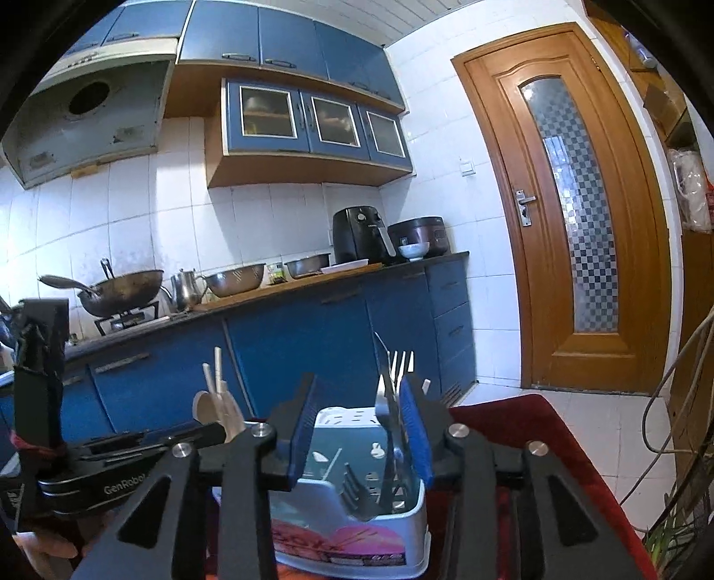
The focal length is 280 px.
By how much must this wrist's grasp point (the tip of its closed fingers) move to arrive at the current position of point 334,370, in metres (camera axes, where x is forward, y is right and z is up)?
(0.714, -0.073, -0.153)

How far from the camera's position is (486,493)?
5.2cm

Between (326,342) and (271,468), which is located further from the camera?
(326,342)

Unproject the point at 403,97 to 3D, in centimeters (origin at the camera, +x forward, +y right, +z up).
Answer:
(134.6, 29.2, 136.2)

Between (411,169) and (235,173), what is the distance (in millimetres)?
1010

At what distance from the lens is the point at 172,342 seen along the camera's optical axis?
0.532 metres

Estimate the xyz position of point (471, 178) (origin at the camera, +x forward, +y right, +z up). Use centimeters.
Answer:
(125.6, 61.0, 70.6)

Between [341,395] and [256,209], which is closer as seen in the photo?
[341,395]

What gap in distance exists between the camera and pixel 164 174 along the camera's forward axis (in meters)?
0.869

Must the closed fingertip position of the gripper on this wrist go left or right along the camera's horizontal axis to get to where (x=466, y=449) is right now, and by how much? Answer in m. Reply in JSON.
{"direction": "right", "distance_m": 0.031}

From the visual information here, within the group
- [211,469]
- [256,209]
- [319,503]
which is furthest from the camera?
[256,209]

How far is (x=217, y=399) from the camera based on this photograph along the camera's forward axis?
0.219 meters

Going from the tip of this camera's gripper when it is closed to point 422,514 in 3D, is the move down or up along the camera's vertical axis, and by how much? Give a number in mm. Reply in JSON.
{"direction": "down", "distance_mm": 106}

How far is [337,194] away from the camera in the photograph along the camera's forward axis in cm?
149.7

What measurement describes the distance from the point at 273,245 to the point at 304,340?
663mm

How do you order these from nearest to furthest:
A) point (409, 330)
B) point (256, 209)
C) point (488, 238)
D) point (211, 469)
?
point (211, 469) < point (409, 330) < point (256, 209) < point (488, 238)

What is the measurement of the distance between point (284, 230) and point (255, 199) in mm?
219

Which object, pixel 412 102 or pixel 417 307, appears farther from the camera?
pixel 412 102

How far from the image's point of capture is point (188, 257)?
97.6 cm

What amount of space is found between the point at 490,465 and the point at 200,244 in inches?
48.41

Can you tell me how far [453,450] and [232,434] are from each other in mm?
216

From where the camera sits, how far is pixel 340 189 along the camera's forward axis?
151.3cm

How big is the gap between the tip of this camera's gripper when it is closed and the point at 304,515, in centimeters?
11.2

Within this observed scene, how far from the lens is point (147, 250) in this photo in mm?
850

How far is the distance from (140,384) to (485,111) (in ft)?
5.889

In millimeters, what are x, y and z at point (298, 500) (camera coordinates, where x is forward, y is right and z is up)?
(143, -38, -123)

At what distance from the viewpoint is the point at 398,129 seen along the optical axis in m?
1.416
